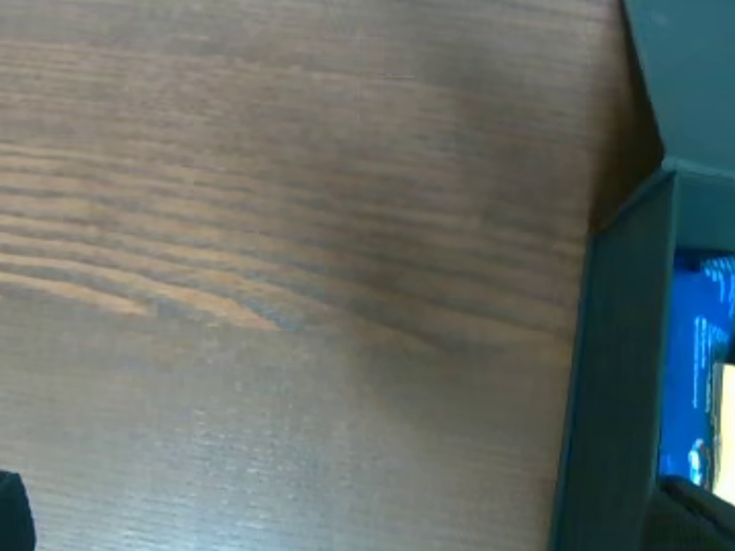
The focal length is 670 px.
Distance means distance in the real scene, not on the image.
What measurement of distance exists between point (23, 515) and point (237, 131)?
10.63 inches

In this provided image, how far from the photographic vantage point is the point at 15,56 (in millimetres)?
347

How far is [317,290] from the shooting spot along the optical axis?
0.32 meters

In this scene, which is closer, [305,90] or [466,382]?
[466,382]

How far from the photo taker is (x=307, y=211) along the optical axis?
329 millimetres

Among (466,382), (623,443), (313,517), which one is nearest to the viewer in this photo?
(623,443)

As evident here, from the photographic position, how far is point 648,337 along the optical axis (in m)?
0.25

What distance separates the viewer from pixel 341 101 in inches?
13.67

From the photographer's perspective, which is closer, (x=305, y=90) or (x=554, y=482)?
(x=554, y=482)

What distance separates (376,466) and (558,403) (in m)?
0.09

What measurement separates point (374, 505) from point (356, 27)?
24.6cm

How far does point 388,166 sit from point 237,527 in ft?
0.61

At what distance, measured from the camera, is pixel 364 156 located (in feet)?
1.11

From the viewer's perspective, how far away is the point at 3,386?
0.30 metres

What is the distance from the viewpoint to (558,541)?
285 mm

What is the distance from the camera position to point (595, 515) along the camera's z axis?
25.5 centimetres

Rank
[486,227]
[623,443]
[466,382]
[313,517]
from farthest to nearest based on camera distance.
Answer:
[486,227] > [466,382] > [313,517] > [623,443]

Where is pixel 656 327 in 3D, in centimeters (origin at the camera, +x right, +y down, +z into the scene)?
(10.4, 1.9, 24.4)

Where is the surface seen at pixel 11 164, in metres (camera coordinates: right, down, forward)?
(-0.183, -0.057, 0.329)

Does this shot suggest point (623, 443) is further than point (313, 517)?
No

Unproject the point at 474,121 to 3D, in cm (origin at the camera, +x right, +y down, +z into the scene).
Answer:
(5.5, -8.0, 34.7)

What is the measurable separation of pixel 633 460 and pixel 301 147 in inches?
8.21

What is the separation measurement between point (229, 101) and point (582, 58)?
7.48 inches
